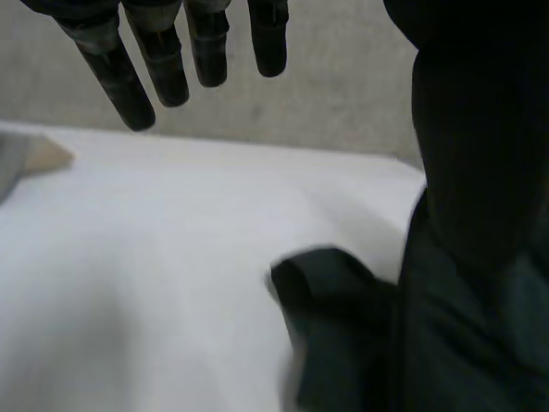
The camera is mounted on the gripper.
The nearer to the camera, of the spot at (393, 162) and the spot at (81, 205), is the spot at (81, 205).
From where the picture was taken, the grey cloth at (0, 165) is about thirty-eight centimetres away.
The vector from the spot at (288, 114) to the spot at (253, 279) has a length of fifty-five centimetres.
